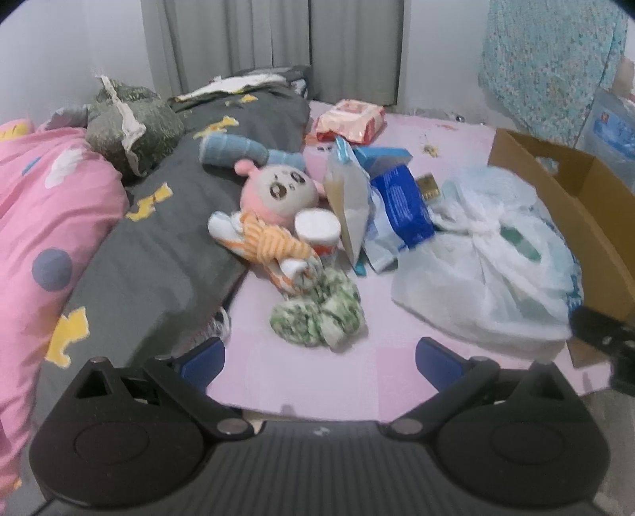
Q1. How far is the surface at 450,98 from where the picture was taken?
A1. 188.5 centimeters.

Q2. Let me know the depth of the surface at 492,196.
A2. 27.9 centimeters.

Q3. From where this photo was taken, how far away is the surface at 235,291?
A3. 31.5 centimeters.

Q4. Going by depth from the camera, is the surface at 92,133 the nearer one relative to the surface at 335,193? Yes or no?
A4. No.

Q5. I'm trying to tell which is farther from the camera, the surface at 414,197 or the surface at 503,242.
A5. The surface at 414,197.

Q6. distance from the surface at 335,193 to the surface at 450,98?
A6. 226.6 centimeters.

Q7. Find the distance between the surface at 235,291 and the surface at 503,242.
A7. 28.5 centimeters.

